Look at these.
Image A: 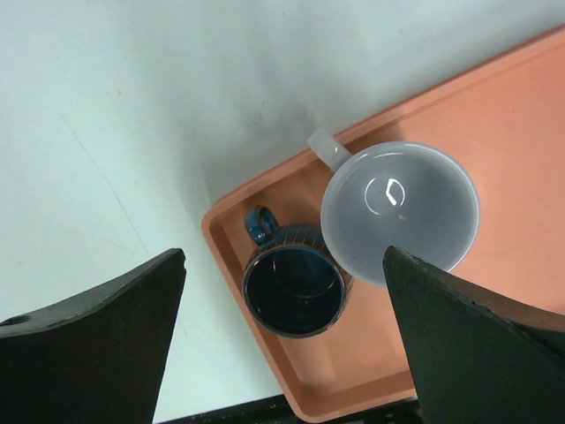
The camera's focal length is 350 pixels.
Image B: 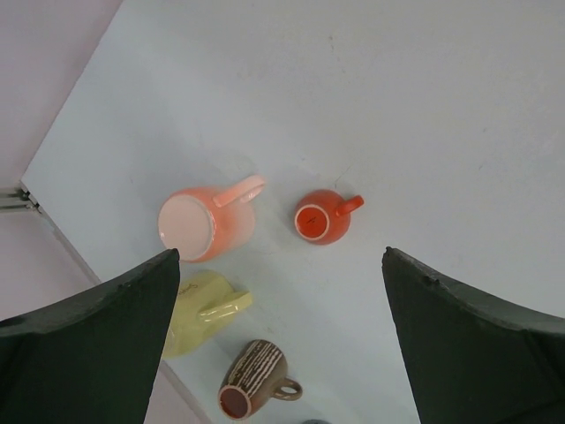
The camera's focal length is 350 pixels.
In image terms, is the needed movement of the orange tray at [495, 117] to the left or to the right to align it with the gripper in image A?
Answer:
Left
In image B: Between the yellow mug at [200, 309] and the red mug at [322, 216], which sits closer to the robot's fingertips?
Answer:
The red mug
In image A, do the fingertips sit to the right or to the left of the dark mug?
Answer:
Left
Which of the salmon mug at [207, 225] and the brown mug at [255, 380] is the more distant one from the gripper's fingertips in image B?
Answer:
The brown mug
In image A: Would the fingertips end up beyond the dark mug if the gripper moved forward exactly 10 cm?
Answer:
Yes
